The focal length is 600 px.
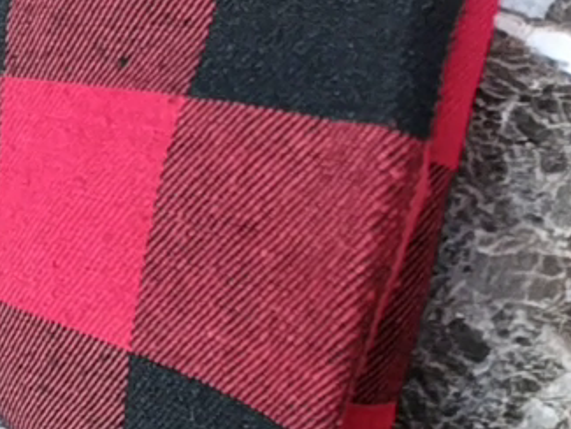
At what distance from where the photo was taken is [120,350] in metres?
0.089

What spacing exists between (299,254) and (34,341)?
5.4 cm

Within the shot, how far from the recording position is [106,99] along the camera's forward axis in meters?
0.088

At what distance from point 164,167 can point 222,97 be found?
0.013m

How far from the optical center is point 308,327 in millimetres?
75

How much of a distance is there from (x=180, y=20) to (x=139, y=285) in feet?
0.126

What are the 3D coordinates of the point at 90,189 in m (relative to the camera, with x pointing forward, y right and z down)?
(0.090, -0.030, -0.004)

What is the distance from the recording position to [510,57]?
0.293 ft

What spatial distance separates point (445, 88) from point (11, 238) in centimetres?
7.5

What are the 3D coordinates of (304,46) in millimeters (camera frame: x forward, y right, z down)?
(75, 2, -21)

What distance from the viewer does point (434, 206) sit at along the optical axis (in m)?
0.085

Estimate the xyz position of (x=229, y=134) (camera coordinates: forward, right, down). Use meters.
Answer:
(0.079, -0.007, -0.011)

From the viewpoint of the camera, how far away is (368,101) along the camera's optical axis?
0.233ft

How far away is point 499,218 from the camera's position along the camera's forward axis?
8.9 cm

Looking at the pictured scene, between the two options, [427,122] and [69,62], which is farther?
[69,62]

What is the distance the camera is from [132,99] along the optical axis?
8.6 cm

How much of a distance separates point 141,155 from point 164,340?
0.088 feet

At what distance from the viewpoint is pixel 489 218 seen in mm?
90
